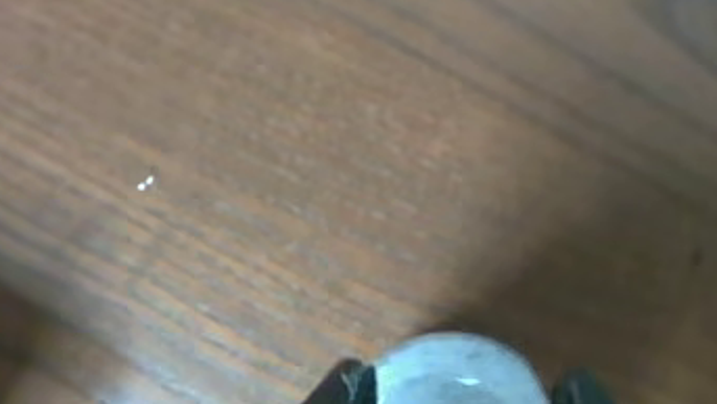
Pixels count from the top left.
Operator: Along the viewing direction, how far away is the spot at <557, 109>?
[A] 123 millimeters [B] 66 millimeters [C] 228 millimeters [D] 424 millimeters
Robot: [C] 228 millimeters
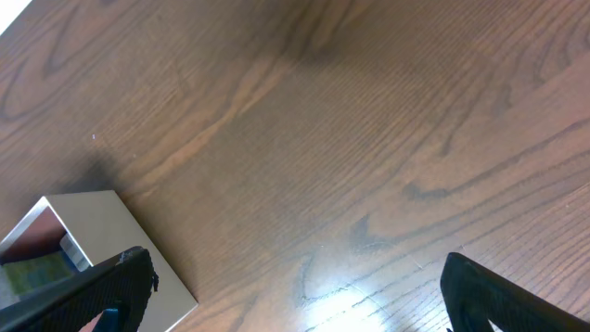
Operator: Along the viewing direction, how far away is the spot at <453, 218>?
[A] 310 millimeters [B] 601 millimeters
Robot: [A] 310 millimeters
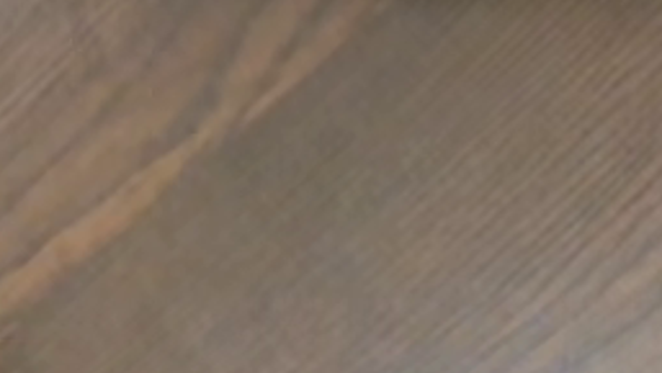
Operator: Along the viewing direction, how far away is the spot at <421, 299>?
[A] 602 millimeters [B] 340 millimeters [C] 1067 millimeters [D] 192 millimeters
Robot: [B] 340 millimeters
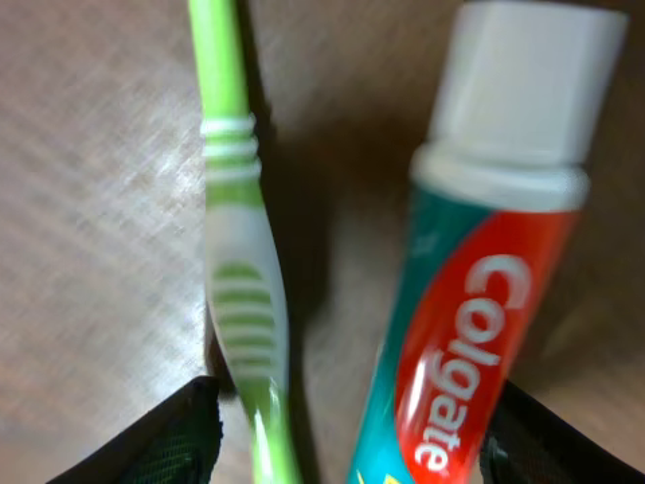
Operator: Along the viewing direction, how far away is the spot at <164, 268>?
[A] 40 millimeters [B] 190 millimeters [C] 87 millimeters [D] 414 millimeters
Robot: [C] 87 millimeters
